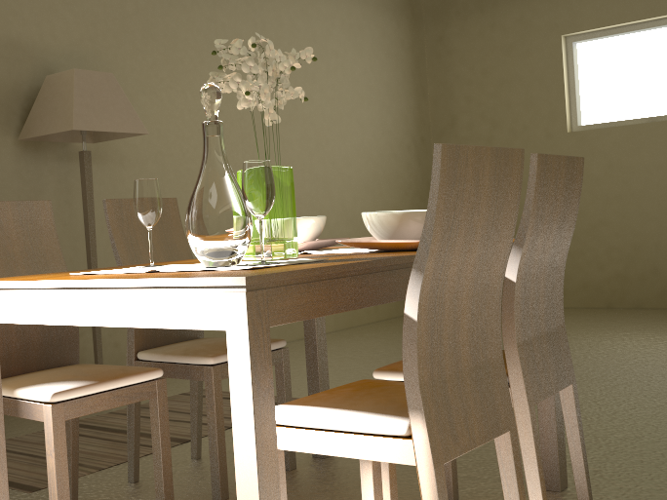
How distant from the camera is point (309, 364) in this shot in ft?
10.7

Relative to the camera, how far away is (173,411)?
428 cm

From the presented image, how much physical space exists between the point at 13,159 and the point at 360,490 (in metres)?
2.96

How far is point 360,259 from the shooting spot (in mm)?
1989

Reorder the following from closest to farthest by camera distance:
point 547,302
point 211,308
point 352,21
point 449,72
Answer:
point 211,308 → point 547,302 → point 352,21 → point 449,72

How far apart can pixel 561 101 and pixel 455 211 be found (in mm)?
6150

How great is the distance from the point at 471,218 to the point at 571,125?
6133 millimetres

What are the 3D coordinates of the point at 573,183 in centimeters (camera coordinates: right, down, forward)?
(65, -18, 233)

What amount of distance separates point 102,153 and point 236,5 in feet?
5.50

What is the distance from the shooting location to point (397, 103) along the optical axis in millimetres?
7839

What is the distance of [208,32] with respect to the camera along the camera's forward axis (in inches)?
235

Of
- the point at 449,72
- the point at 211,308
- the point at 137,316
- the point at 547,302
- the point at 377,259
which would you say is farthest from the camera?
the point at 449,72

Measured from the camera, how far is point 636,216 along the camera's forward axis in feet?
23.5

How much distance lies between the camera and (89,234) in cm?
474

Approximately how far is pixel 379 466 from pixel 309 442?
43cm

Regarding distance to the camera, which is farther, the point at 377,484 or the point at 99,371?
the point at 99,371

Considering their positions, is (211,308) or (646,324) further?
(646,324)

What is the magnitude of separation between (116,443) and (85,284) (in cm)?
199

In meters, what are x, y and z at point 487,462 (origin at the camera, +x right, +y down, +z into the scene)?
(0.54, 0.75, 3.06)

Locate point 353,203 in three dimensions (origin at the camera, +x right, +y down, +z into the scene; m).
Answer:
(0.17, -0.39, 7.25)

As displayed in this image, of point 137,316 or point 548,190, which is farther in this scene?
point 548,190

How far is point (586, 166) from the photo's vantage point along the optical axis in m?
7.38

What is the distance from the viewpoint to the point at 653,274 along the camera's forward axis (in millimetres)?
7097
